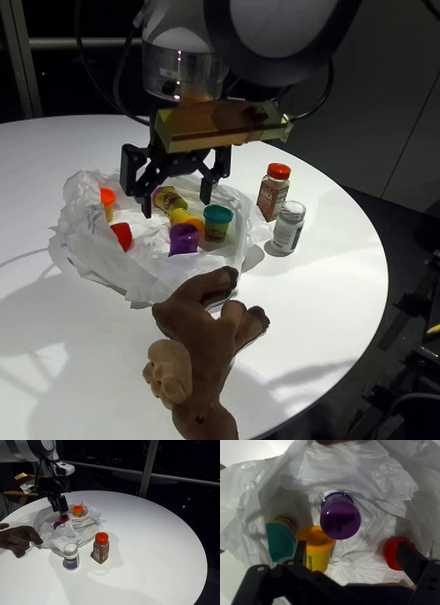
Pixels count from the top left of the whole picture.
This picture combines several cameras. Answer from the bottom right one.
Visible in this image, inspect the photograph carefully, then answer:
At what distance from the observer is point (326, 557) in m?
0.227

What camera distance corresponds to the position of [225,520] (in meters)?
0.185

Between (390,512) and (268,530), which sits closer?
(268,530)

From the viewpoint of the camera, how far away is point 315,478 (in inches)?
8.31

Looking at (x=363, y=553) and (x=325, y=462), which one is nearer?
(x=325, y=462)

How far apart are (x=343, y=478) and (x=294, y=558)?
0.125m

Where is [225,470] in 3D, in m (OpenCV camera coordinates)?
(-0.111, -0.056, 0.174)

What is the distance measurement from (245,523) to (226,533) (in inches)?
1.14

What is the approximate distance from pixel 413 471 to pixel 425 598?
186mm

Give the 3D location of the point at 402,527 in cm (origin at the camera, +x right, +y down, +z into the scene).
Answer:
(10.3, 0.7, 24.6)

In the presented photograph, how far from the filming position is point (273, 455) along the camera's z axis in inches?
8.28

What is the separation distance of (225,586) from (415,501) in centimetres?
33.6

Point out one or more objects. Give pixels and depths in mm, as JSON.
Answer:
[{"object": "orange lid", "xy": [316, 536], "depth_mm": 225}]

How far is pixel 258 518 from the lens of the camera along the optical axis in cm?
15.1

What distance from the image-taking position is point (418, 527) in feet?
0.788

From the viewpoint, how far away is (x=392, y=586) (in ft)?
0.320

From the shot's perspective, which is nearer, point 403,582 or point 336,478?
point 336,478

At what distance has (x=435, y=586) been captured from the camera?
8.9 cm
